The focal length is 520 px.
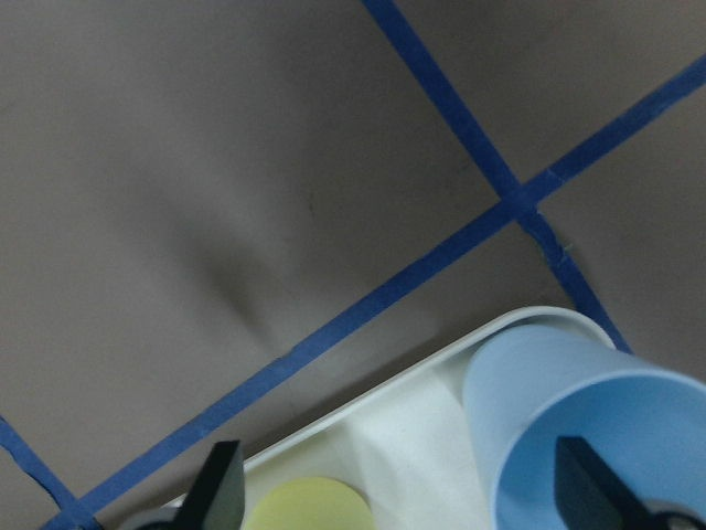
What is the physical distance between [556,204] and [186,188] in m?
0.159

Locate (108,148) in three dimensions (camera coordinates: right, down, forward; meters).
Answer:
(-0.107, -0.049, 0.217)

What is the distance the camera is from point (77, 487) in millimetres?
248

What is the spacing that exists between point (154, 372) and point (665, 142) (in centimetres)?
24.6

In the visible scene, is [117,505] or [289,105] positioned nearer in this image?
[289,105]

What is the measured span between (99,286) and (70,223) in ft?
0.098

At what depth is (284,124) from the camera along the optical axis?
216 millimetres

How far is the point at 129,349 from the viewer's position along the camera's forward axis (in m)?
0.235

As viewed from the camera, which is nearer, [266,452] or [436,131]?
[436,131]

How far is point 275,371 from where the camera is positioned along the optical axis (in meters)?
0.238

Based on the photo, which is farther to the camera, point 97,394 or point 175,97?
point 97,394

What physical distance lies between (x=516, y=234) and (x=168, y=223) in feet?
0.498

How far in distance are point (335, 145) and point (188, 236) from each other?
76 millimetres

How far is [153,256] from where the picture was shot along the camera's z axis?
0.226 m

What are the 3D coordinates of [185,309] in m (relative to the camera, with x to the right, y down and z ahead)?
(-0.079, 0.021, 0.231)

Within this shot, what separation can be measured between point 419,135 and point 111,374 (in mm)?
176

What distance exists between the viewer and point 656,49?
0.210 metres

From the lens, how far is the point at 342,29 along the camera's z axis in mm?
209

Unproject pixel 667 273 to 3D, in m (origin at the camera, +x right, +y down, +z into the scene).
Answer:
(0.136, 0.004, 0.229)

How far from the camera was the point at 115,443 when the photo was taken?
24.3cm

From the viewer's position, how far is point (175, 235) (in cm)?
22.5
